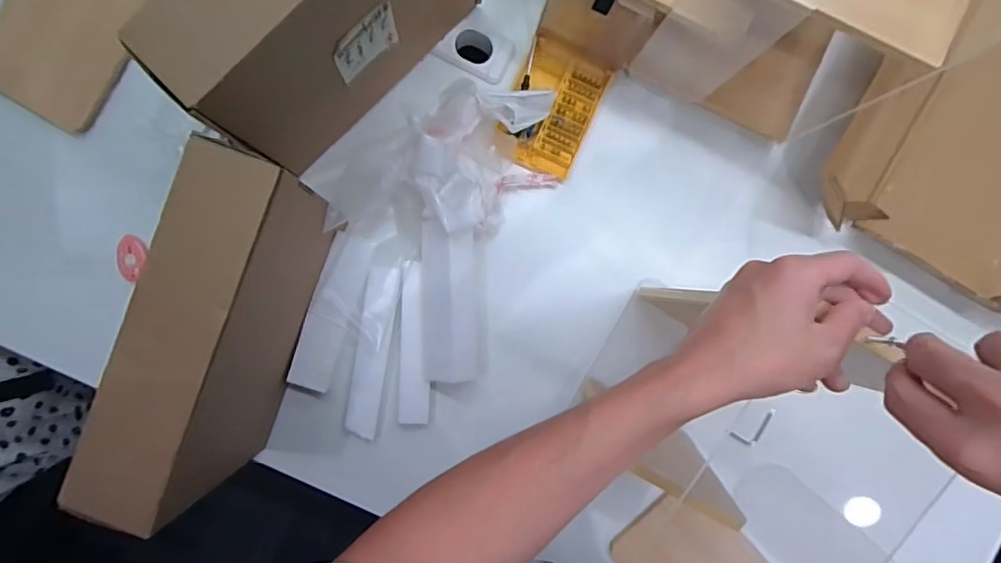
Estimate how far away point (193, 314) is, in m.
0.526
